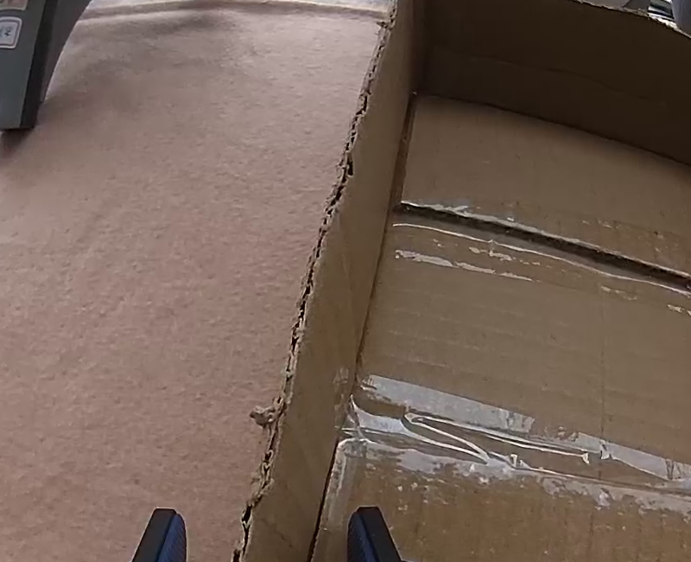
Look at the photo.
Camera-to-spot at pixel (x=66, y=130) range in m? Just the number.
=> 0.224
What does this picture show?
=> It shows a view from above of a brown cardboard box on a pinkish-brown surface, with my gripper's fingertips at the bottom.
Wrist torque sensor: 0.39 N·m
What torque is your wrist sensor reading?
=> 0.39 N·m
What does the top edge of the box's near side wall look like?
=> It is rough and ragged, with the corrugated layers showing.
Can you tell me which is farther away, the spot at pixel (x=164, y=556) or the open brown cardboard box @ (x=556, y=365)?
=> open brown cardboard box @ (x=556, y=365)
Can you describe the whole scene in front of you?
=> An open cardboard box with rough-cut sides sits on a pinkish-brown surface, and the part of its inside that I can see is empty apart from clear tape on the bottom. Part of a dark grey object with a small label shows at the top left. The tips of my two gripper fingers are at the bottom edge.
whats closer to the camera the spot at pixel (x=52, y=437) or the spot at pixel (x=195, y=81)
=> spot at pixel (x=52, y=437)
